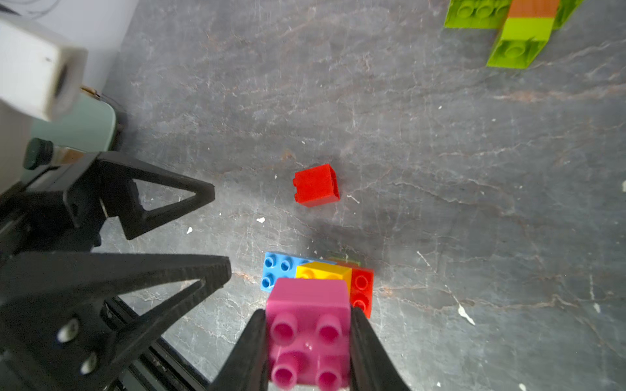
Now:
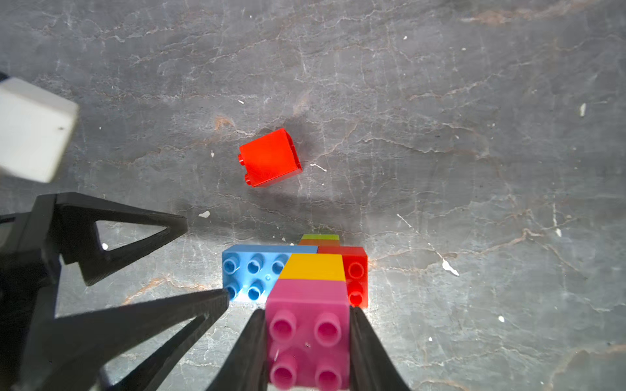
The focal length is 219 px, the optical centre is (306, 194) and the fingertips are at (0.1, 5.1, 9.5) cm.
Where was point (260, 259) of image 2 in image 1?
[290, 261]
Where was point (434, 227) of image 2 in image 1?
[452, 271]
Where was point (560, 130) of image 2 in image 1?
[598, 202]
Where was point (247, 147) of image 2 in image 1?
[300, 174]
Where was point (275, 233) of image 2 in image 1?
[310, 245]
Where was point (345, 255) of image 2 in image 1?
[355, 269]
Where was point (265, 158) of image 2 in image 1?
[311, 184]
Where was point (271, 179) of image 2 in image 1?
[313, 201]
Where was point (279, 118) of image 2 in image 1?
[328, 157]
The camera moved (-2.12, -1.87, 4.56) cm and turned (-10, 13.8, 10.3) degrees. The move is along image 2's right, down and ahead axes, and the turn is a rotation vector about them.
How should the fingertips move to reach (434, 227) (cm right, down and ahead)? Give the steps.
Same point in image 1: (452, 271)
Lens distortion: small
With the camera's turn undone = (452, 271) rotated by (10, -13.8, -10.3) degrees = (388, 205)
Parallax in x = 388 - 434 = -46 px
Pixels from centre = 388 - 306 = 82 px
Depth = (focal length × move right - pixels from centre × move ahead) / parallax = (219 × (-2.12) - 82 × 4.56) / (-46) = (-464.28 - 373.92) / (-46) = -838.2 / (-46) = 18.2 cm
Right of the camera ≈ 10.6 cm
Down from the camera ≈ 2.5 cm
Offset = (right, down, depth) - fingertips = (10.6, 2.5, 18.2) - (0.1, 5.1, 9.5) = (10.5, -2.6, 8.7) cm
Between the fingers? no
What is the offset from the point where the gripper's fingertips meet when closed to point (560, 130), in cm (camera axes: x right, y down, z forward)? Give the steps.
Same point in image 1: (598, 202)
Lens distortion: small
With the camera's turn undone = (598, 202) rotated by (10, -13.8, -10.3) degrees = (485, 128)
Parallax in x = 485 - 560 = -75 px
Pixels from centre = 485 - 306 = 179 px
Depth = (focal length × move right - pixels from centre × move ahead) / parallax = (219 × (-2.12) - 179 × 4.56) / (-75) = (-464.28 - 816.24) / (-75) = -1280.52 / (-75) = 17.1 cm
Right of the camera ≈ 19.9 cm
Down from the camera ≈ -4.7 cm
Offset = (right, down, depth) - fingertips = (19.9, -4.7, 17.1) - (0.1, 5.1, 9.5) = (19.8, -9.8, 7.6) cm
Between the fingers? no
